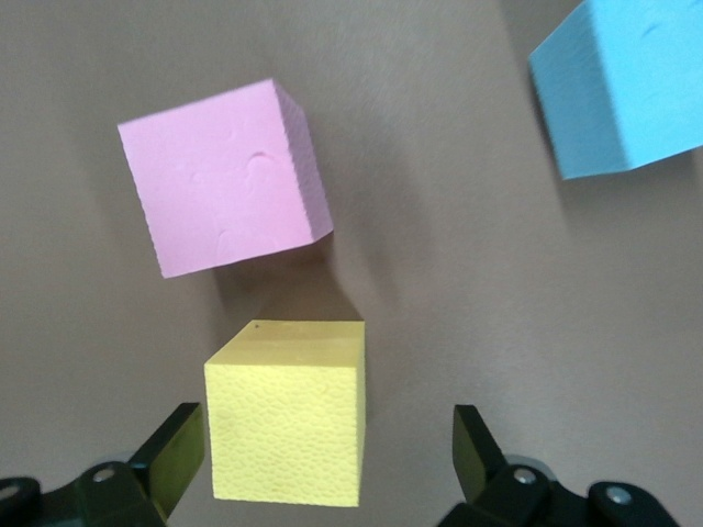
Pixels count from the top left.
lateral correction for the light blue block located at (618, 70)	Right.
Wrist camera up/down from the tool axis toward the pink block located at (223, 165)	Up.
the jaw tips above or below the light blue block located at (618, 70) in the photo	Below.
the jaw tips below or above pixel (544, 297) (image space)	Below.
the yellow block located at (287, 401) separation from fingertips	1.9 cm.
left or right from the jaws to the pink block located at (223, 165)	Left.
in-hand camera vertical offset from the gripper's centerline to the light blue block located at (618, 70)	Up by 13.1 cm.
